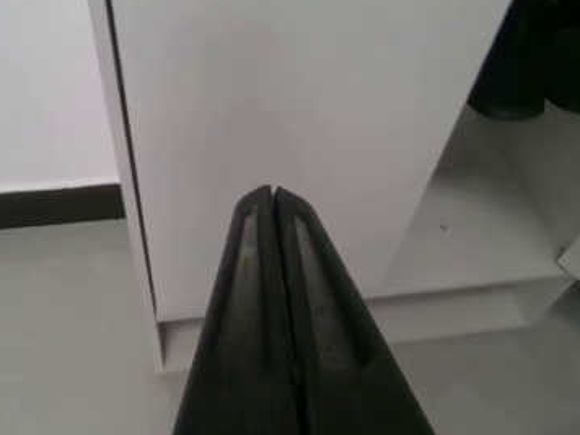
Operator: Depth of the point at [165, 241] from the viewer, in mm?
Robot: The depth is 336 mm.
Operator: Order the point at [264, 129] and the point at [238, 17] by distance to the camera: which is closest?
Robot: The point at [238, 17].
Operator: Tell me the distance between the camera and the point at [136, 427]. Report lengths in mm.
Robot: About 465 mm.
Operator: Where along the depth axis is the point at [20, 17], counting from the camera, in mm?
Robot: 416 mm.
